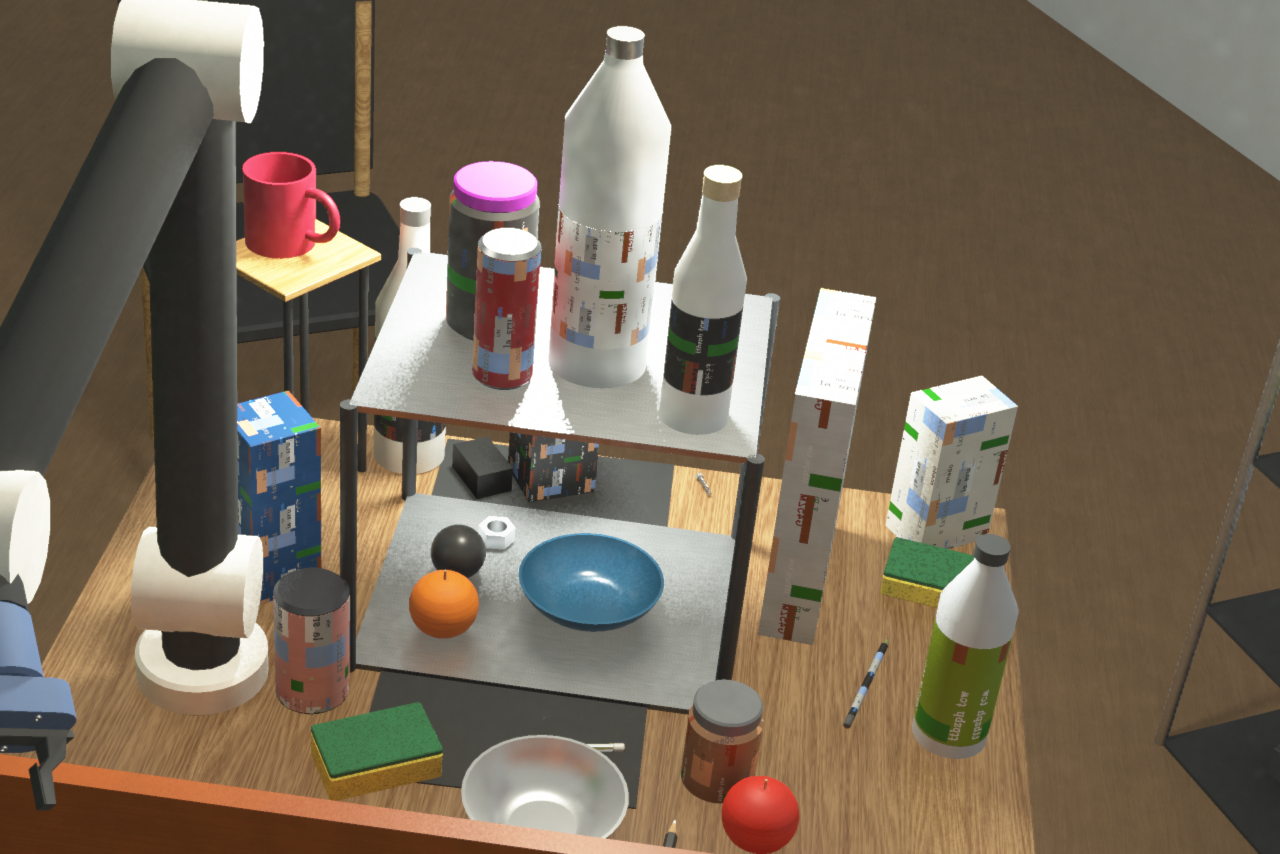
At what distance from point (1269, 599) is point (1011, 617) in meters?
1.455

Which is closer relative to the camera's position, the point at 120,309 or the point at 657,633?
the point at 120,309

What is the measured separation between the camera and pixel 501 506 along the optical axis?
6.670 ft

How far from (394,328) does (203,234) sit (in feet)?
0.844

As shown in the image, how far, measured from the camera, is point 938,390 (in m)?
1.988

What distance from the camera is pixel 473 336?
1745 mm

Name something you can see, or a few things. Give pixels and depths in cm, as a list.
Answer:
- pen [865, 685]: 184.6 cm
- bowl [546, 787]: 169.5 cm

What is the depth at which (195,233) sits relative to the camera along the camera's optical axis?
5.056 ft

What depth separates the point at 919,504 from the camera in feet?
6.592

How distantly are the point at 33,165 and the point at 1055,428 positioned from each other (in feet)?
7.690

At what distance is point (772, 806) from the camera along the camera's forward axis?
1632 millimetres

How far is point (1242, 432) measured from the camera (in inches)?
154.98

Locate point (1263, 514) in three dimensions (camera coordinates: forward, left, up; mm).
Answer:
(3701, -1180, -166)

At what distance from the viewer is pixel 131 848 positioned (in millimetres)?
1456

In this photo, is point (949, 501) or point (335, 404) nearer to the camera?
point (949, 501)

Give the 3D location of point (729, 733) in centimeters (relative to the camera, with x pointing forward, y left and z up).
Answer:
(165.9, -7.6, -26.0)

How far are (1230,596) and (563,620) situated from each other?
199.1 centimetres

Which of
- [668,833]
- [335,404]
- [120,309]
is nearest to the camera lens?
[120,309]
